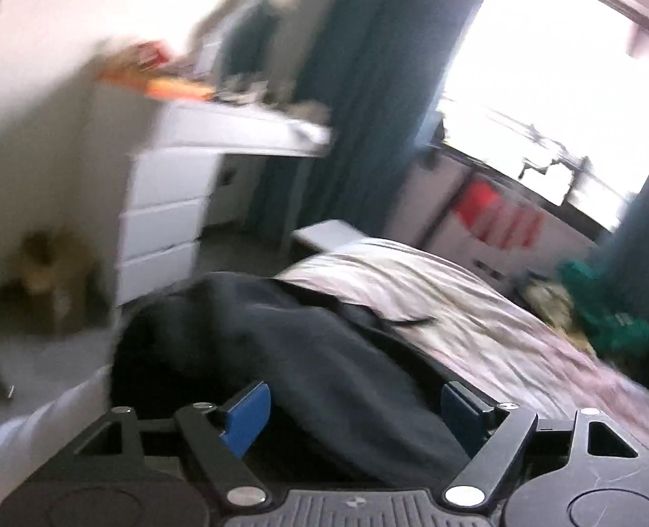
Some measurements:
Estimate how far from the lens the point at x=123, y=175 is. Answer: 3 ft.
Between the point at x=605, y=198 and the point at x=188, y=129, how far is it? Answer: 7 ft.
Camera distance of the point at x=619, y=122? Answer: 5 ft.
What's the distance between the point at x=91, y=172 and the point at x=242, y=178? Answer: 4 ft.
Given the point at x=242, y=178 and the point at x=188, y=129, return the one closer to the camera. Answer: The point at x=188, y=129.
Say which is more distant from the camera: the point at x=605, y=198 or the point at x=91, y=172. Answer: The point at x=605, y=198.
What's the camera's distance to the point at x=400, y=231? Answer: 7 ft.
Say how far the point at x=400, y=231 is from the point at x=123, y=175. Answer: 5 ft.
